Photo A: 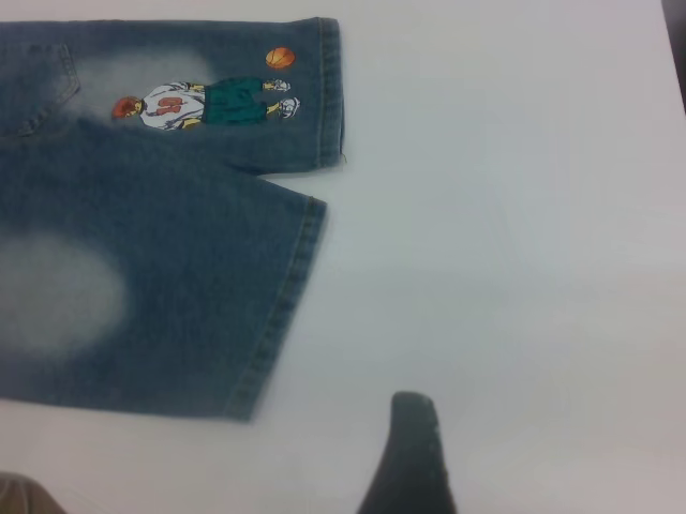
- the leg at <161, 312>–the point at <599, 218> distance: 33.9 cm
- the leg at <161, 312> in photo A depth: 49.4 cm
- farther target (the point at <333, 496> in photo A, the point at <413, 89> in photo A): the point at <413, 89> in photo A
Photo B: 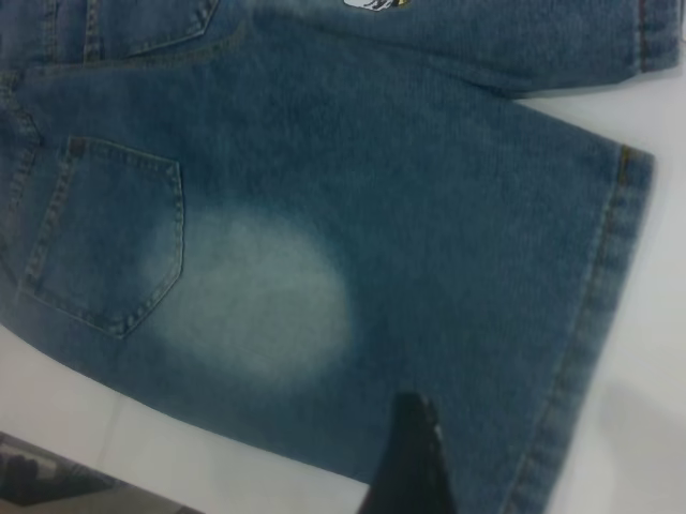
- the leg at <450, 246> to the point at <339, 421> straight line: 11.9 cm
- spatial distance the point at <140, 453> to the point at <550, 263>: 29.2 cm
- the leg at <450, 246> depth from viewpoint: 35.9 cm
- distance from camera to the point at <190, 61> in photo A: 64.1 cm
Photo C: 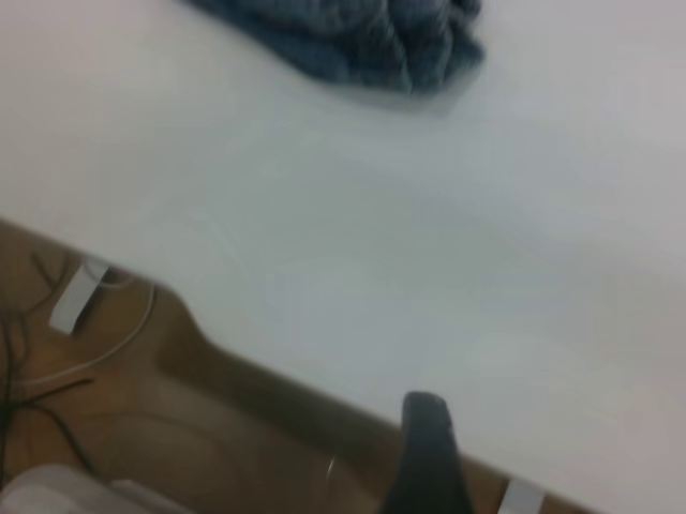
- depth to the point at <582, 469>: 36.9 cm
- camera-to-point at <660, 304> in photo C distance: 40.5 cm
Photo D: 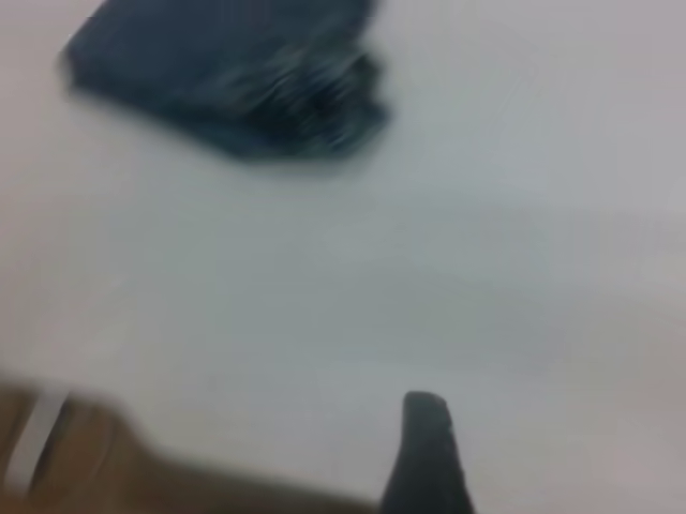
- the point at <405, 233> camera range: 47.4 cm
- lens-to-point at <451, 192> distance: 48.2 cm
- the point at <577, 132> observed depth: 48.7 cm
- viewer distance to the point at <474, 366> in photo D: 41.4 cm
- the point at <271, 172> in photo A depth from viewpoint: 56.1 cm
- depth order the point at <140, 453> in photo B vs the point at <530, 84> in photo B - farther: the point at <140, 453> in photo B
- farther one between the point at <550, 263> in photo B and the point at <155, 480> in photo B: the point at <155, 480> in photo B
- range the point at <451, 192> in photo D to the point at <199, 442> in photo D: 25.0 cm
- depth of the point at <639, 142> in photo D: 47.5 cm
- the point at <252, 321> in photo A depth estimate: 48.0 cm
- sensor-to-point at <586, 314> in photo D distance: 42.8 cm
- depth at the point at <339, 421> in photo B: 37.6 cm
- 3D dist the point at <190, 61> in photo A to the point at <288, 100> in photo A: 11.9 cm
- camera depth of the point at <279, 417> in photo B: 39.5 cm
